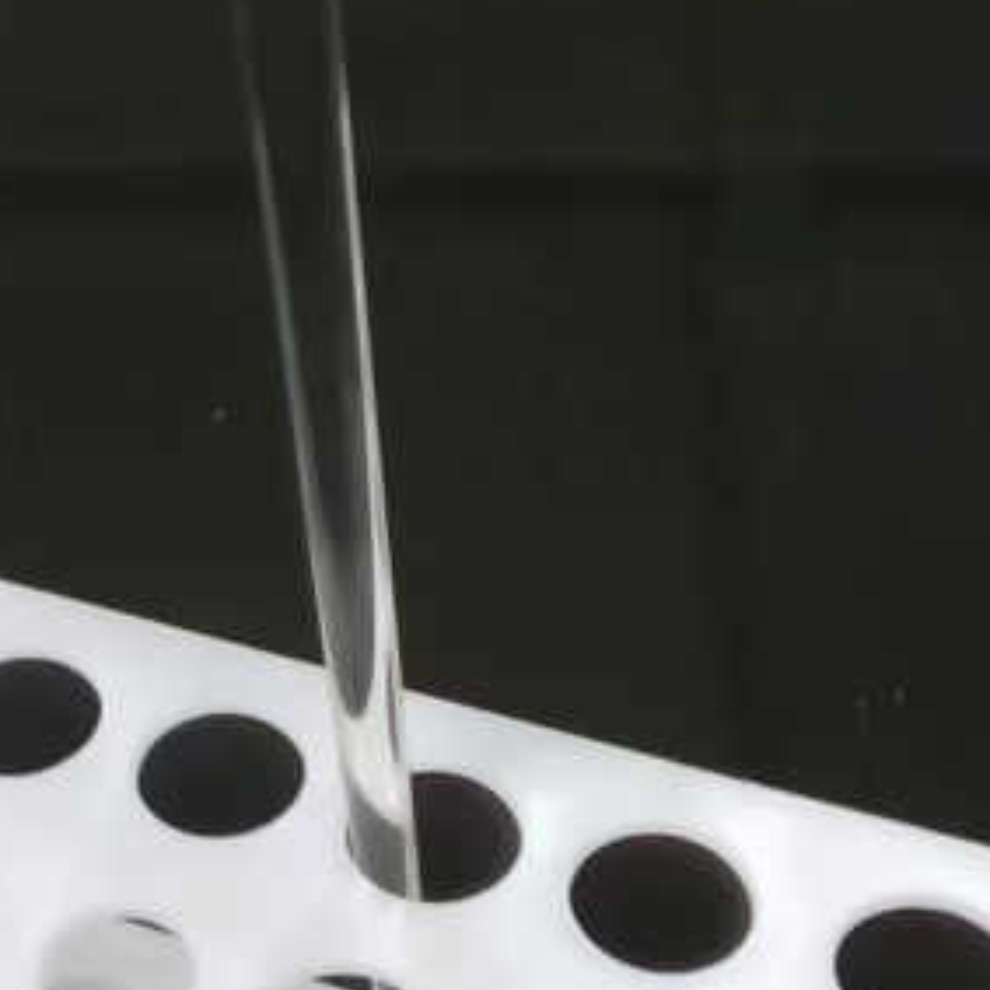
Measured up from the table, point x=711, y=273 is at 0 mm.
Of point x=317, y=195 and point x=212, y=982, point x=317, y=195 is higher.
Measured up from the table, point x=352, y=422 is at 169 mm.
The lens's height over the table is 305 mm.
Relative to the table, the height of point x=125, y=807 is 89 mm.
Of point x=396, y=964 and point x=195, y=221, point x=195, y=221 is lower.
